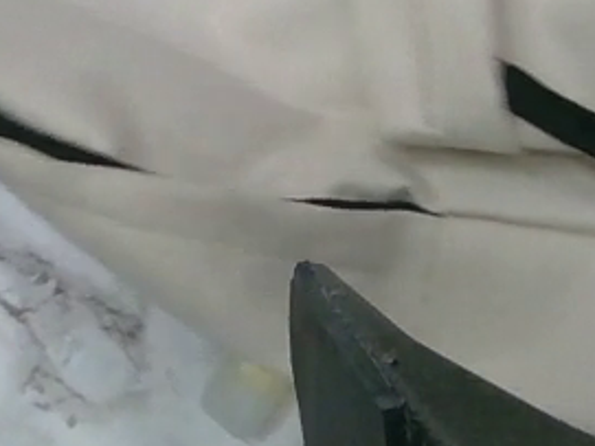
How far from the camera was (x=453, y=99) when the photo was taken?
0.808 ft

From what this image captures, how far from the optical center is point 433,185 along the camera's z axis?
0.253 meters

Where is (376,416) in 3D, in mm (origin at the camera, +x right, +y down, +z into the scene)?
(7, 17, 89)

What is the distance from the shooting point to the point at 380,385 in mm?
96

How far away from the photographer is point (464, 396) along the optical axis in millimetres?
95

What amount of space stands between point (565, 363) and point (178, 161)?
0.107m

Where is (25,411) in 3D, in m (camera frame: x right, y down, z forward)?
(-0.109, 0.075, 0.373)

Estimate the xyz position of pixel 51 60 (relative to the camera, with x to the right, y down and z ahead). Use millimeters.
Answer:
(-67, -44, 252)

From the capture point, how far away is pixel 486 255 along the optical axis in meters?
0.250

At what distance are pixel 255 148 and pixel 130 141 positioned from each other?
35mm

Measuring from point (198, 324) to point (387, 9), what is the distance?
0.318 ft

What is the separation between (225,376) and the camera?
1.096 ft

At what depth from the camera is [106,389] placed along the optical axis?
1.178 feet

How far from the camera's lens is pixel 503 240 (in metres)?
0.249

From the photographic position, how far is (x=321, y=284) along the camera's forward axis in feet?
0.433

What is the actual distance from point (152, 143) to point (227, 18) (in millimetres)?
51

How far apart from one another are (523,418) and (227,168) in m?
0.171

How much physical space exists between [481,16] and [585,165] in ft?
0.145
